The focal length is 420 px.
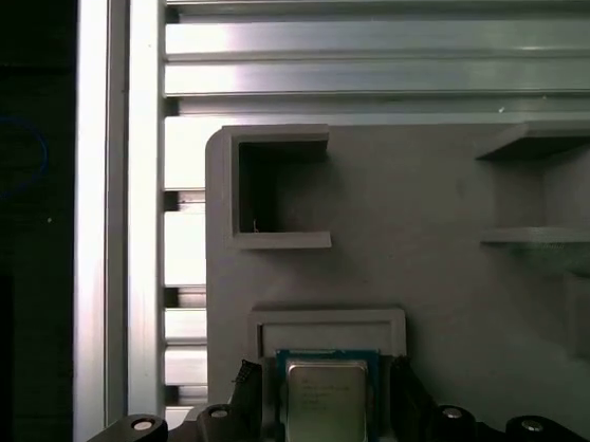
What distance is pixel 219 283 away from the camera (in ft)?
0.547

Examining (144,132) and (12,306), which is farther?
(12,306)

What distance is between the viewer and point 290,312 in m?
0.156

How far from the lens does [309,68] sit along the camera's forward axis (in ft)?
0.575

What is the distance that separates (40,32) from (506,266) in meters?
1.237

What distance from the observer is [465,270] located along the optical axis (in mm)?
164

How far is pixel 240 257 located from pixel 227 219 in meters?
0.042

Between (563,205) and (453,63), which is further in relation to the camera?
(453,63)

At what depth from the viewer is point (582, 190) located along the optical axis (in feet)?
0.462

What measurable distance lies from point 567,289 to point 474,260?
0.038 m

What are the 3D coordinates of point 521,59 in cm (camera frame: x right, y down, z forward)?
(9.7, -6.9, 17.4)

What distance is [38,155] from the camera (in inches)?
40.91

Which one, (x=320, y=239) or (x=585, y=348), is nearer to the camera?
(x=320, y=239)

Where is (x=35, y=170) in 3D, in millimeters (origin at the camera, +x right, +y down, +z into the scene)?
(-644, -125, 1038)

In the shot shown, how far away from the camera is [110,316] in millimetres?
175

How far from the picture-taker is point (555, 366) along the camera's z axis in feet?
0.534

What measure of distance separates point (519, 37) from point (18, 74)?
3.906 feet
